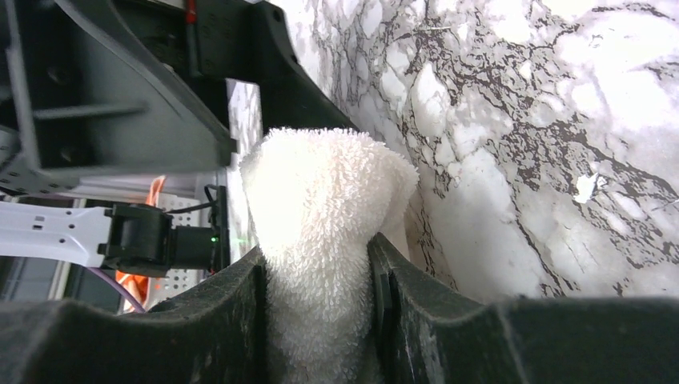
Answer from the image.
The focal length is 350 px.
### Report the depth value at the spot at (384, 353).
Options: 9cm | 4cm | 14cm | 6cm
9cm

### Find the distance between the spot at (276, 46) and the camera.
Options: 21cm | 10cm
21cm

### the depth at the spot at (490, 108)?
Options: 7cm | 14cm
14cm

### Please report the distance between the lens and the spot at (413, 87).
Options: 27cm | 18cm | 12cm | 39cm
18cm

### Does the spot at (412, 120) sit beyond the 10cm mark from the camera?
Options: No | Yes
Yes

### Depth of the spot at (640, 258) from the viewer?
Options: 9cm | 20cm
9cm

### So how far away from us is the spot at (640, 21) in this picture?
Options: 5cm | 10cm | 19cm | 38cm
10cm

